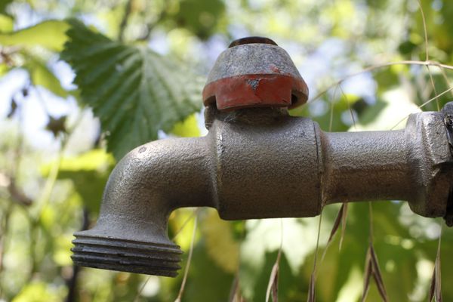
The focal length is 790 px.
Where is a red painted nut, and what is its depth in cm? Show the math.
Pixel: (254, 77)
Opposite edges: (208, 77), (303, 78)
Apparent size = √((303 − 208)² + (78 − 77)²) = 95 px
True size ≈ 2.3 cm
Depth = focal length × true size / apparent size = 790 × 2.3 / 95 = 19.1 cm
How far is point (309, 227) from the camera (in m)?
0.303
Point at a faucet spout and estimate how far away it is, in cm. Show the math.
Pixel: (146, 207)
Opposite edges: (101, 267), (201, 137)
Apparent size = √((201 − 101)² + (267 − 137)²) = 164 px
True size ≈ 4.0 cm
Depth = focal length × true size / apparent size = 790 × 4.0 / 164 = 19.3 cm
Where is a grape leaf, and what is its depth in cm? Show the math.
Pixel: (129, 87)
Opposite edges: (67, 42), (179, 121)
Apparent size = √((179 − 67)² + (121 − 42)²) = 137 px
True size ≈ 4.8 cm
Depth = focal length × true size / apparent size = 790 × 4.8 / 137 = 27.7 cm
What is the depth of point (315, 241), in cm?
29.5
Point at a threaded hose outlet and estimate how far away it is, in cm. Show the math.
Pixel: (126, 255)
Opposite edges: (72, 249), (179, 261)
Apparent size = √((179 − 72)² + (261 − 249)²) = 108 px
True size ≈ 2.5 cm
Depth = focal length × true size / apparent size = 790 × 2.5 / 108 = 18.3 cm
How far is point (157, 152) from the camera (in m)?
0.195
